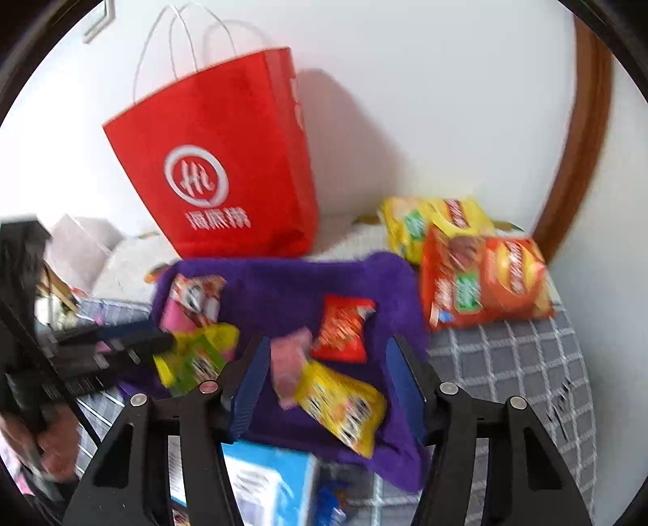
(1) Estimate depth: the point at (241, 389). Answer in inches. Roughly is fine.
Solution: 3 in
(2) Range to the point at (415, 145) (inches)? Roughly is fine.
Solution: 13 in
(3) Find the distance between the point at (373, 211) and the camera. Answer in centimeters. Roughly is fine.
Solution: 41 cm
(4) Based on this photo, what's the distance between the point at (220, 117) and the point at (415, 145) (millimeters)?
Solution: 270 mm
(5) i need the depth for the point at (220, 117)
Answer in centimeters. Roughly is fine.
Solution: 19 cm
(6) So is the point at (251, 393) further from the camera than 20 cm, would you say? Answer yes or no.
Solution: No
